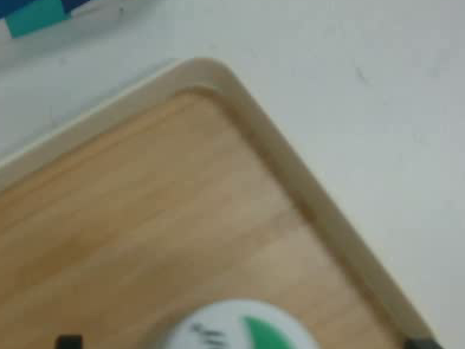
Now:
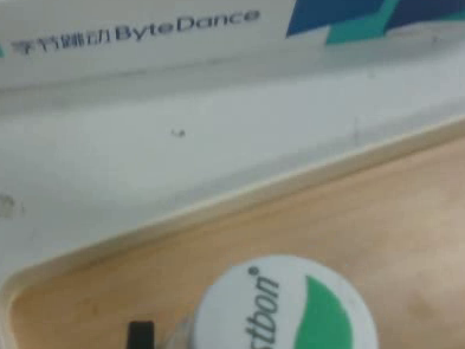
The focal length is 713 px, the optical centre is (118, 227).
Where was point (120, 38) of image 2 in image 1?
out of view
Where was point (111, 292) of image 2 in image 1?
out of view
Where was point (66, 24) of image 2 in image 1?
out of view
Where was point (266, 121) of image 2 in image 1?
out of view
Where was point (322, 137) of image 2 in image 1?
[20, 134]
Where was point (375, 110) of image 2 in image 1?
[70, 95]
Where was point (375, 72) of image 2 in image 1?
[67, 57]
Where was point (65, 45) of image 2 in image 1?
out of view
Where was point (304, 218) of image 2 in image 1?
[8, 220]
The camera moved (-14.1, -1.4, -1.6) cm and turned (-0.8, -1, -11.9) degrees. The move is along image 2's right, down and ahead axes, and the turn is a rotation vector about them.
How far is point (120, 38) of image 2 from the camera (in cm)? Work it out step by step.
In image 1: out of view, so can't triangulate
Depth by eye ~ 37.0 cm
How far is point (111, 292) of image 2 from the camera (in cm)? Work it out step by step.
In image 1: out of view, so can't triangulate
Depth by eye ~ 36.2 cm
